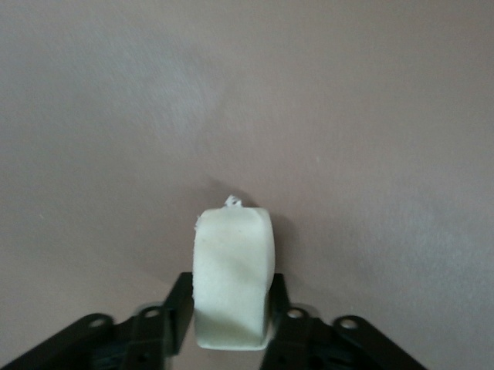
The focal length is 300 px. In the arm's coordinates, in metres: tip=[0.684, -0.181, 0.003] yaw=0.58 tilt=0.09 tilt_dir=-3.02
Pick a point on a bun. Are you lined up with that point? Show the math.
Bun: pixel (233, 278)
Going straight down, the gripper lands at: (230, 301)
Offset right in the picture ≈ 0.007 m
Offset up in the picture ≈ 0.023 m
Picture right, in the arm's axes = (cos(yaw), sin(yaw)) = (cos(0.58), sin(0.58)) = (0.836, 0.548)
Picture up, in the arm's axes = (-sin(yaw), cos(yaw)) = (-0.548, 0.836)
Move = offset right * picture right + offset up * picture up = 0.007 * (0.836, 0.548) + 0.023 * (-0.548, 0.836) = (-0.007, 0.023) m
Goal = tip + move = (0.684, -0.181) + (-0.007, 0.023) = (0.677, -0.158) m
Length of the move = sqrt((-0.007)^2 + 0.023^2) = 0.024 m
Lined up (within 0.02 m)? 0.024 >= 0.02, so no
